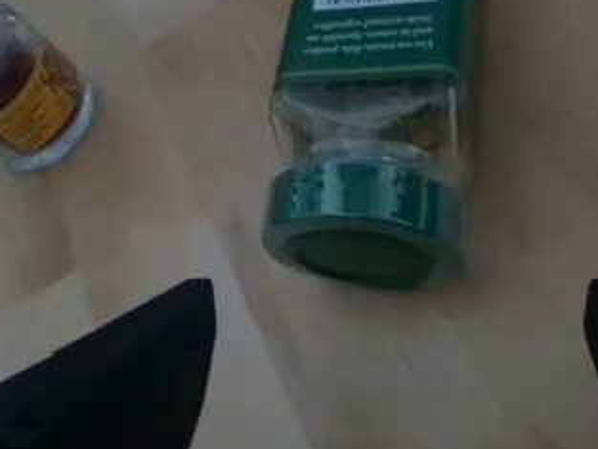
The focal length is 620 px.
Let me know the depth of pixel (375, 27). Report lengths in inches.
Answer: 5.0
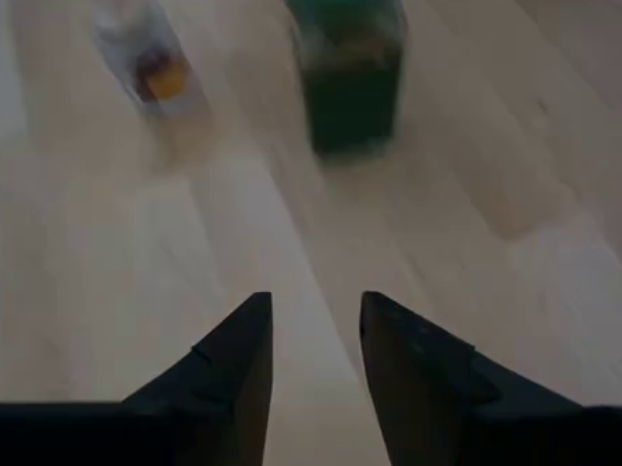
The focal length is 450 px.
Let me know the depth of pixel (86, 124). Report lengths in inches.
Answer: 10.5
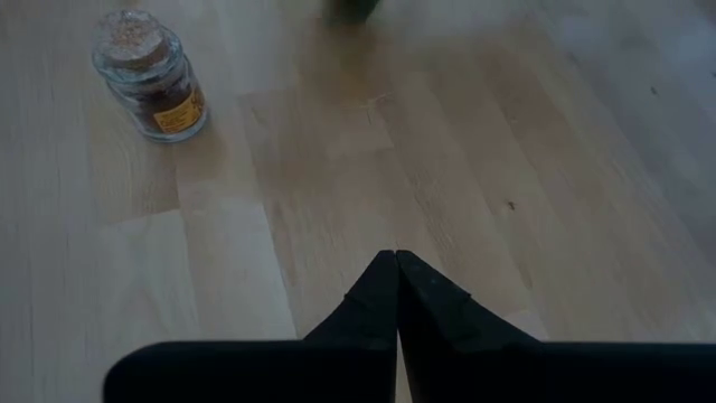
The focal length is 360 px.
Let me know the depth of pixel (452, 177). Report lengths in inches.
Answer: 9.0
